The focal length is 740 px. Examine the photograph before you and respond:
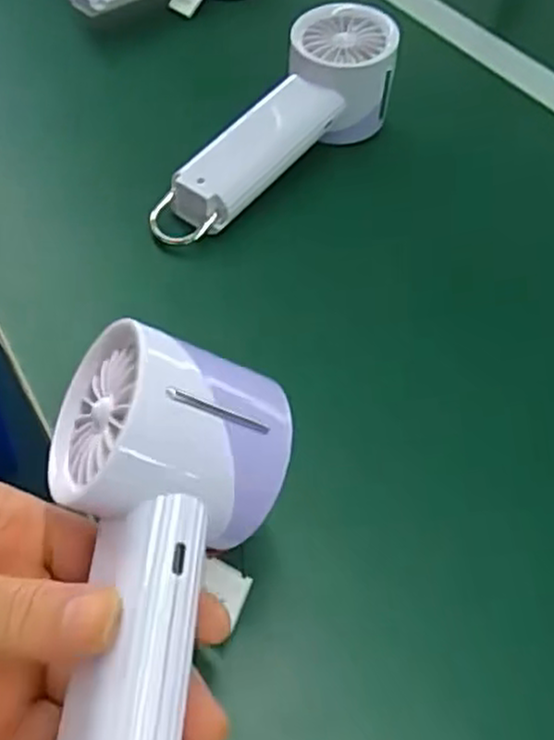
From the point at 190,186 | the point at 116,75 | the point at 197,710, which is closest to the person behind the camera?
the point at 197,710

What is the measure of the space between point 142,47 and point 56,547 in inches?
20.28

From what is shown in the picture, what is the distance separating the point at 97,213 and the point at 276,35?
29.7cm

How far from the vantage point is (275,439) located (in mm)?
242

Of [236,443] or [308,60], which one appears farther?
[308,60]

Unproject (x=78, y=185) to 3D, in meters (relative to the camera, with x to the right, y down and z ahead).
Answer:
(-0.223, -0.207, 0.792)

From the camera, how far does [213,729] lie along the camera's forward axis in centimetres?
22.3

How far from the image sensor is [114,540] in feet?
0.75

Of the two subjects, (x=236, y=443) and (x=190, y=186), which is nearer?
(x=236, y=443)

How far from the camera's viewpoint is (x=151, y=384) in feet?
0.71

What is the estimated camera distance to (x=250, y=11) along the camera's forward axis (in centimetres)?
60.0

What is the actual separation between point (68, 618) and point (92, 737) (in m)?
0.03

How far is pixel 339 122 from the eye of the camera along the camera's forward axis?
446 mm

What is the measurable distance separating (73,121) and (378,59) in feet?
1.40

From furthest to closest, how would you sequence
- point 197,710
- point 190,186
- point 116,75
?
point 116,75
point 190,186
point 197,710

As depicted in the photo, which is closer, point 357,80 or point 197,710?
point 197,710

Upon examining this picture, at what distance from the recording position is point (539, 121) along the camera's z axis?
50.3 cm

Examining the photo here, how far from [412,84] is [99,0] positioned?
0.23 meters

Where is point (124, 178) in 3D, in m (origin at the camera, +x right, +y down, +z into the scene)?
(-0.167, -0.210, 0.776)

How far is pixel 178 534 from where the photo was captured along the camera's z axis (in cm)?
22.1

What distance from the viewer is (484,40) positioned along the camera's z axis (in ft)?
1.85

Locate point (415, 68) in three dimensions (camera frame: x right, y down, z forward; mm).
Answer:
(93, -205, 496)
